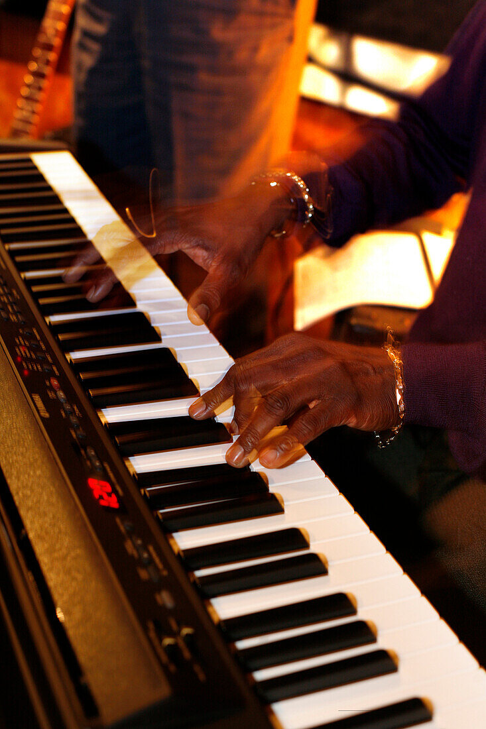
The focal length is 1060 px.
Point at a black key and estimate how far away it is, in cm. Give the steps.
Position in the image: (327, 676)
Opposite edges: (259, 692), (394, 661)
Size in the image = sqrt((394 - 259)**2 + (692 - 661)**2) = 139 px
Actual size ~ 8.8 cm
Distance = focal length * actual size / size in the image = 1060 * 8.8 / 139 = 67.1 cm
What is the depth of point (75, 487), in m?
0.73
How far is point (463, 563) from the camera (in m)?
0.89
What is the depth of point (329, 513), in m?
0.76
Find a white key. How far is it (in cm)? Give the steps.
Position in the image: (267, 523)
Opposite edges: (178, 541), (349, 505)
Size in the image = sqrt((349 - 178)**2 + (541 - 505)**2) = 175 px
Actual size ~ 12.3 cm
Distance = focal length * actual size / size in the image = 1060 * 12.3 / 175 = 74.5 cm
